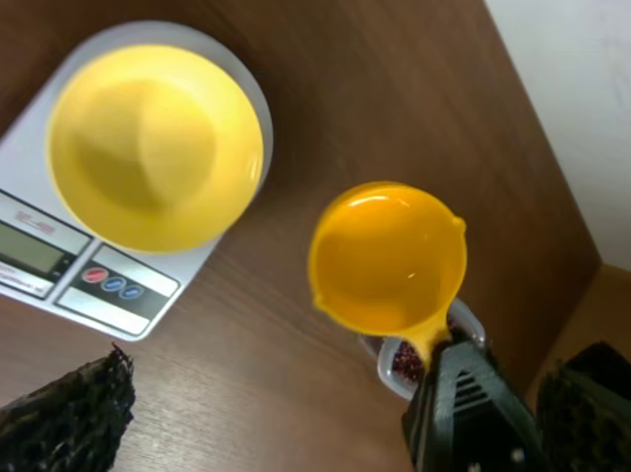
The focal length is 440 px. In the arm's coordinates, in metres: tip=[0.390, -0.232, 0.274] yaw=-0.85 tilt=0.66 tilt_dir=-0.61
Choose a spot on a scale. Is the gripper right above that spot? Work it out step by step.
Scale: pixel (6, 240)
Going straight down, the gripper lands at: (114, 189)
Offset right in the image ≈ -0.062 m
Offset up in the image ≈ -0.030 m
Image right, in the arm's axes = (cos(yaw), sin(yaw)) = (cos(-0.85), sin(-0.85)) = (0.660, -0.751)
Image up, in the arm's axes = (-sin(yaw), cos(yaw)) = (0.751, 0.660)
Move = offset right × image right + offset up × image up = -0.062 × (0.660, -0.751) + (-0.030) × (0.751, 0.660) = (-0.063, 0.027) m
Target = tip + move = (0.390, -0.232) + (-0.063, 0.027) = (0.327, -0.205) m
Length of the move = √((-0.063)² + 0.027²) = 0.069 m
Lined up (within 0.02 m)? 0.069 ≥ 0.02, so no
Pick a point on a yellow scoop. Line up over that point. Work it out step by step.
Yellow scoop: pixel (388, 253)
Going straight down, the gripper lands at: (114, 189)
Offset right in the image ≈ 0.079 m
Offset up in the image ≈ -0.007 m
Image right, in the arm's axes = (cos(yaw), sin(yaw)) = (cos(-0.85), sin(-0.85)) = (0.660, -0.751)
Image up, in the arm's axes = (-sin(yaw), cos(yaw)) = (0.751, 0.660)
Move = offset right × image right + offset up × image up = 0.079 × (0.660, -0.751) + (-0.007) × (0.751, 0.660) = (0.047, -0.064) m
Target = tip + move = (0.390, -0.232) + (0.047, -0.064) = (0.437, -0.296) m
Length of the move = √(0.047² + (-0.064)²) = 0.079 m
Lined up before the move (within 0.02 m)? 0.079 ≥ 0.02, so no
